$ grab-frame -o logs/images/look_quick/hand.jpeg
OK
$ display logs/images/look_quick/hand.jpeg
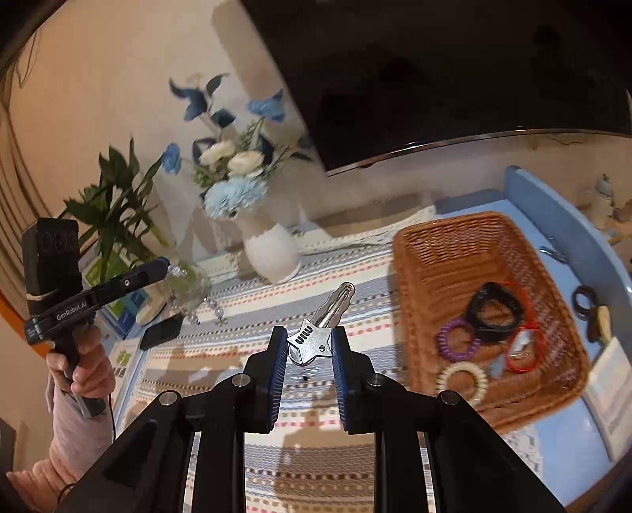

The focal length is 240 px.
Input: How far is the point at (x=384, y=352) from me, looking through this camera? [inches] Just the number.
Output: 11.3
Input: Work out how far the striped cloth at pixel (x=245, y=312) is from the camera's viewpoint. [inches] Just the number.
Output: 18.1
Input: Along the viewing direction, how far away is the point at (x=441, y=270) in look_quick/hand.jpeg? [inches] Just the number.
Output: 12.7
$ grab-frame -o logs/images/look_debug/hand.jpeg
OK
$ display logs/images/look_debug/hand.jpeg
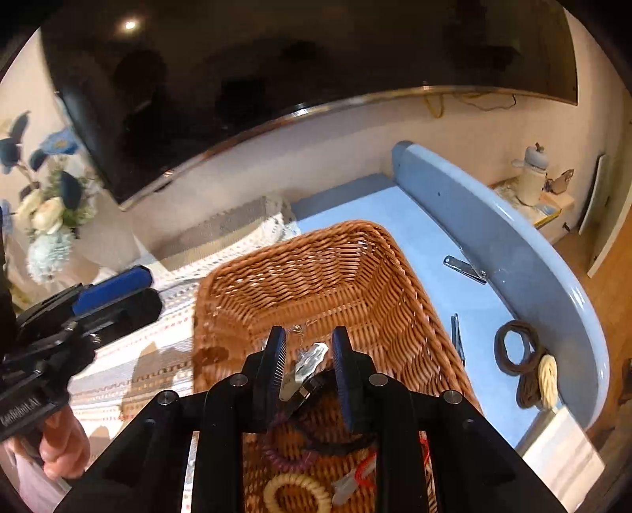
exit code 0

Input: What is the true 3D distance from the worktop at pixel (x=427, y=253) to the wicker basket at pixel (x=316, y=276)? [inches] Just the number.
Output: 5.3
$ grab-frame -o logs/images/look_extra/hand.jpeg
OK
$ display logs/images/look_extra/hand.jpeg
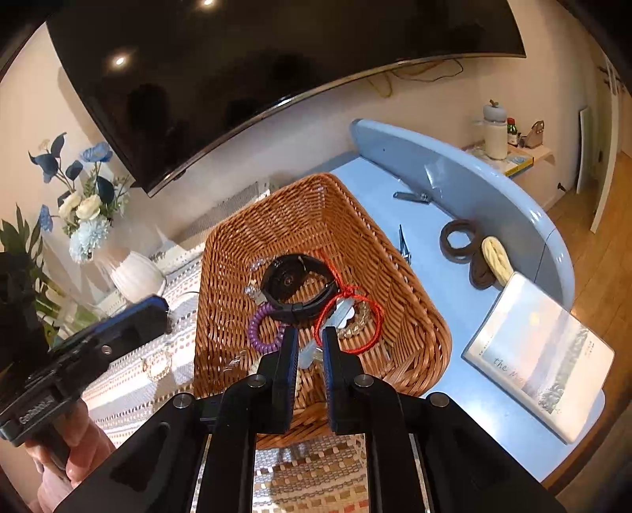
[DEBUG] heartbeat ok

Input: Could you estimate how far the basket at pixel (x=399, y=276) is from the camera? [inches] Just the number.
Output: 6.5
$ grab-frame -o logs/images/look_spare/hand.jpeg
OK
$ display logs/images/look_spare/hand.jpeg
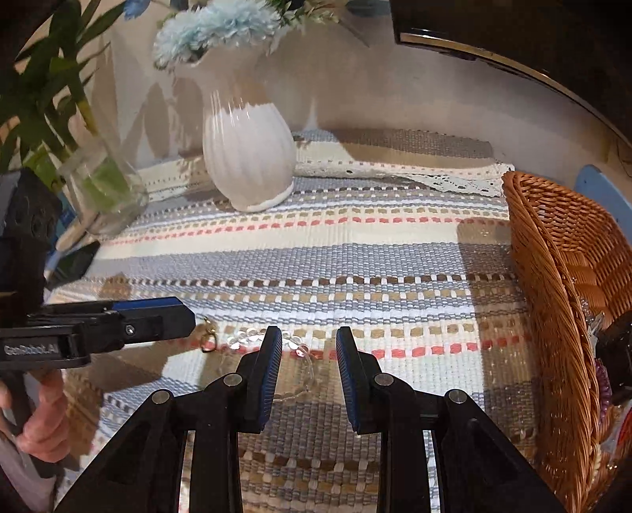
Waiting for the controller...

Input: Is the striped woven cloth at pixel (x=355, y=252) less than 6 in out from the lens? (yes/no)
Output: No.
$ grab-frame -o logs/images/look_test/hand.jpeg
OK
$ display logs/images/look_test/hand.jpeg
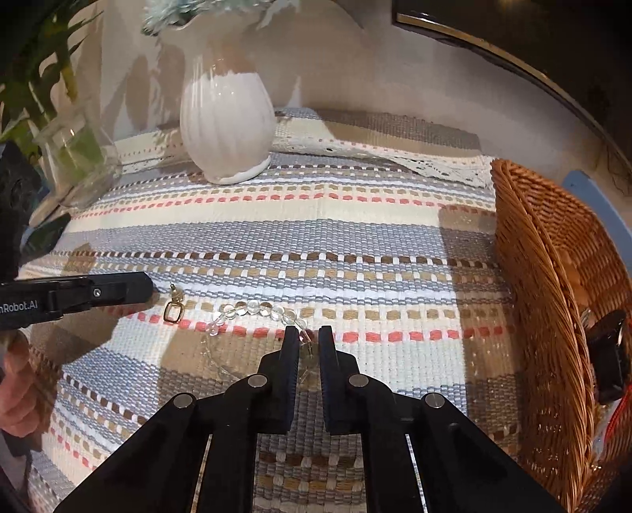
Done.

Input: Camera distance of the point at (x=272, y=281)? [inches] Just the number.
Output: 6.1
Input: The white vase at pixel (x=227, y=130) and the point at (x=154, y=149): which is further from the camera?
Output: point at (x=154, y=149)
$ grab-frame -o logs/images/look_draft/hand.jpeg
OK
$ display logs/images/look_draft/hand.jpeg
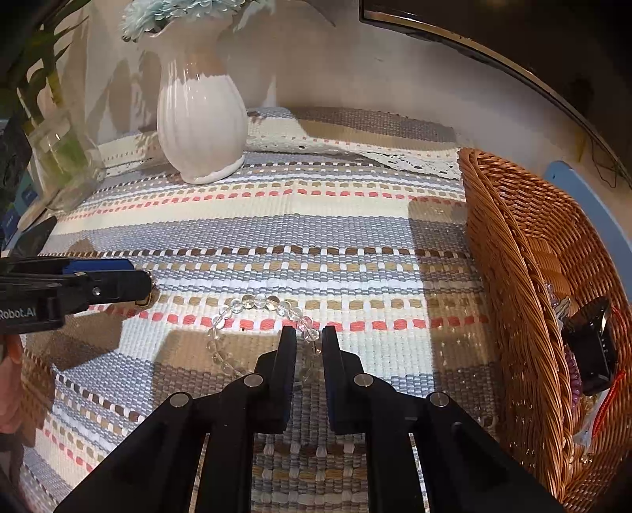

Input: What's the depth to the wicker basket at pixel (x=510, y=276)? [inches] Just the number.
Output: 3.5
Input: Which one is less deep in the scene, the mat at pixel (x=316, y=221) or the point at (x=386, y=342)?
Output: point at (x=386, y=342)
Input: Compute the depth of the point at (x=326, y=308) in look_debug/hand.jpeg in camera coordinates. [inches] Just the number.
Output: 9.6
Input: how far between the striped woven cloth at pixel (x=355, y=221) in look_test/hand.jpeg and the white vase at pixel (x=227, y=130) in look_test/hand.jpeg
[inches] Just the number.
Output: 5.2
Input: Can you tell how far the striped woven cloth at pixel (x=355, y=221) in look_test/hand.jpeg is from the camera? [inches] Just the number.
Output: 7.4
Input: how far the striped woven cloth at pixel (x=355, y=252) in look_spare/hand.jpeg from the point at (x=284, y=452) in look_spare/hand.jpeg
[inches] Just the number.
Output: 6.0
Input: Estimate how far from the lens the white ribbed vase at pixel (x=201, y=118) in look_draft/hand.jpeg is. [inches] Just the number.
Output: 6.5
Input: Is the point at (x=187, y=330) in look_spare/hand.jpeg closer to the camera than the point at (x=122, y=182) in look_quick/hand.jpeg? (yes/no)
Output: Yes.
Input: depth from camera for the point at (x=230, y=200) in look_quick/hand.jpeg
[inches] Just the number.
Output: 13.8
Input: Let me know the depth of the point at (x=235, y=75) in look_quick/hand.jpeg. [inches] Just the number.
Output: 12.9
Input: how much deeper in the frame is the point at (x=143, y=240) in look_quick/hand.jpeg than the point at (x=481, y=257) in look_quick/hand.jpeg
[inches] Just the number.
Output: 6.2
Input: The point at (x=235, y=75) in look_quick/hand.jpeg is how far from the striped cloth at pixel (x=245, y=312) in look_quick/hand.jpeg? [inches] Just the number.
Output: 18.2
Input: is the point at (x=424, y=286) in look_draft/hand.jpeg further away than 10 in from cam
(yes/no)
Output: No.
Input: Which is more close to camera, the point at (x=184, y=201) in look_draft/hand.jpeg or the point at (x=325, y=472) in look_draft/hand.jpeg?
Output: point at (x=325, y=472) in look_draft/hand.jpeg
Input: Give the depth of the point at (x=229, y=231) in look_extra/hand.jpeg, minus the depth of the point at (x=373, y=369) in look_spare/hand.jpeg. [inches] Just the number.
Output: 9.4
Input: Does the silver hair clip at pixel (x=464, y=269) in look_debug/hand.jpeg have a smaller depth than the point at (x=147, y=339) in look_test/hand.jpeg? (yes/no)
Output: No.
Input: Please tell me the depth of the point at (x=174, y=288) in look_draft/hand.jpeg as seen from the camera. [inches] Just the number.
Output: 5.9
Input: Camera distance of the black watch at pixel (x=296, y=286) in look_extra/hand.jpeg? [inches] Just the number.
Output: 9.9
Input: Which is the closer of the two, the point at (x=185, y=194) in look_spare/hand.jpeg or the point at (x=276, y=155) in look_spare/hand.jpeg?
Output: point at (x=276, y=155) in look_spare/hand.jpeg
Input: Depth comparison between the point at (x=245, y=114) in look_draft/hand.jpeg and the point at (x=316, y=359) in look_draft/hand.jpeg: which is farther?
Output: point at (x=245, y=114) in look_draft/hand.jpeg
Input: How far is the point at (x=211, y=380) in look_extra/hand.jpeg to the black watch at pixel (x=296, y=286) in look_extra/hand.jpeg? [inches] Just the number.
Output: 5.0
